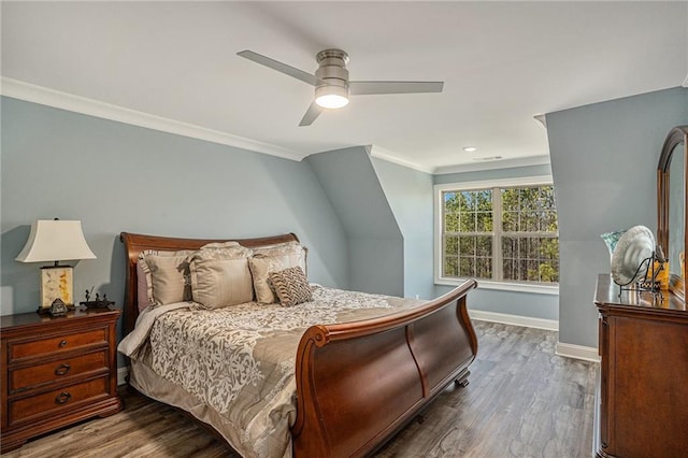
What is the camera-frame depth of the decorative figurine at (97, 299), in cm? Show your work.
Edge pixels: (79, 303), (115, 303)
Real size across the view ≈ 27.4 cm
Apparent size = 115 - 79 = 36 px
Focal length ≈ 360 px
Distance = focal length · real size / apparent size = 360 · 27.4 / 36 = 274.0 cm
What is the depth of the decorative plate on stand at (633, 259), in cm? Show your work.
Edge pixels: (644, 225), (619, 285)
Real size across the view ≈ 39.6 cm
Apparent size = √((644 - 619)² + (285 - 225)²) = 65 px
Distance = focal length · real size / apparent size = 360 · 39.6 / 65 = 219.3 cm
